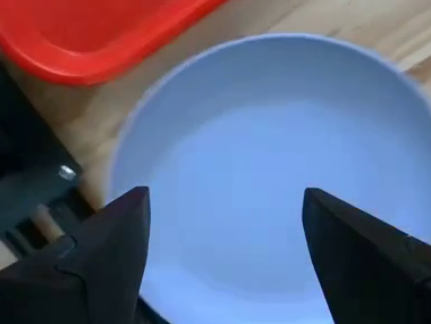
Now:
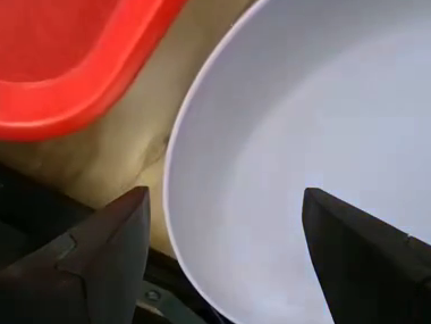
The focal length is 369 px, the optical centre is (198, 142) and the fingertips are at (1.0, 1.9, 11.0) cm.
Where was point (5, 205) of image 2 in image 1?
[9, 117]
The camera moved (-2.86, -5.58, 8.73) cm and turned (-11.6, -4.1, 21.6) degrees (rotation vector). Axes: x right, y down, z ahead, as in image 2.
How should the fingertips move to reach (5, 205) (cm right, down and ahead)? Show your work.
Same point in image 1: (9, 117)
Lens distortion: small
Corrected for the turn = (9, 117) rotated by (11.6, 4.1, -21.6) degrees = (28, 110)
Parallax in y = 110 - 205 = -95 px
Pixels from centre = 110 - 142 = -32 px
Depth = (focal length × move down - pixels from centre × move ahead) / parallax = (369 × (-5.58) - (-32) × 8.73) / (-95) = (-2059.02 - (-279.36)) / (-95) = -1779.66 / (-95) = 18.7 cm
Right of the camera = (x - centre x) × depth / focal length = (5 - 198) × 18.7 / 369 = -9.8 cm
Down from the camera = (y - centre y) × depth / focal length = (205 - 142) × 18.7 / 369 = 3.2 cm
From the fingertips = (right, down, depth) - fingertips = (-9.8, 3.2, 18.7) - (1.0, 1.9, 11.0) = (-10.8, 1.3, 7.7) cm
Between the fingers? no
